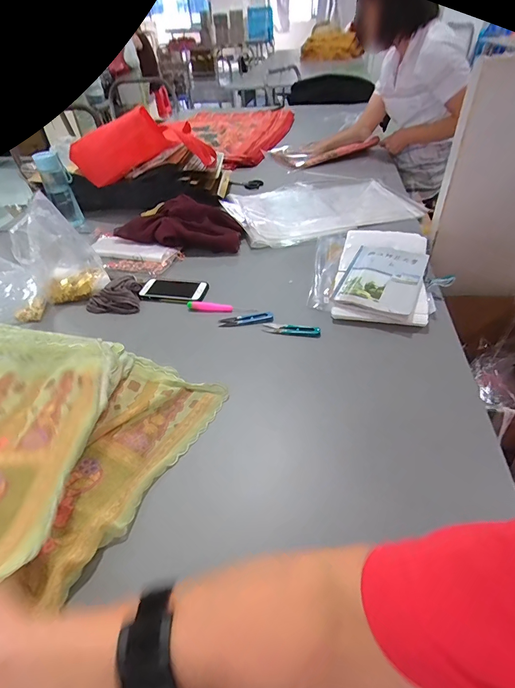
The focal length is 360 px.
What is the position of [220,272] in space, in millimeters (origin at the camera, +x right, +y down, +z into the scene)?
(-87, -168, 837)

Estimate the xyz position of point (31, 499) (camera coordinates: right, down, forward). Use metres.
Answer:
(-0.242, 0.166, 0.382)

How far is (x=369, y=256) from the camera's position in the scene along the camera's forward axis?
0.724 meters

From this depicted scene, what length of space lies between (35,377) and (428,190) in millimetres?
1316

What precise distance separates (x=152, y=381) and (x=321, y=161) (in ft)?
3.409

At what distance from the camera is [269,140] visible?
1465mm

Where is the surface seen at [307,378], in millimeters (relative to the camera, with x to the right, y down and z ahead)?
(90, 62, 643)

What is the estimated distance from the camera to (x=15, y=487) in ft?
1.285

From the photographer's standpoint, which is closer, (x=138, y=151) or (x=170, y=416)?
(x=170, y=416)

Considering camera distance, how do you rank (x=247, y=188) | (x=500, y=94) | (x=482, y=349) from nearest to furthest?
(x=500, y=94)
(x=482, y=349)
(x=247, y=188)

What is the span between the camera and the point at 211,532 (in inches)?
26.28

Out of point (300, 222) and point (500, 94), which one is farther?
point (300, 222)

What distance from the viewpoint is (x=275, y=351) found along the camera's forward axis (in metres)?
0.653

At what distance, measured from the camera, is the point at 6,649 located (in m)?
0.246

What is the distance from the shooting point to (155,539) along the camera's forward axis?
646 millimetres

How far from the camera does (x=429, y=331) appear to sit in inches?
23.98

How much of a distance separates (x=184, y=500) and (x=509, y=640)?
595 mm

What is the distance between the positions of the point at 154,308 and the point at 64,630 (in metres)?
0.532

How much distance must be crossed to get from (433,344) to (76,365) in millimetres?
553

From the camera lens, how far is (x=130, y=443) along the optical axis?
18.82 inches

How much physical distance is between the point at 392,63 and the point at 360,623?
133.9 cm

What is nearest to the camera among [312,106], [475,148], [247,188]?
[475,148]
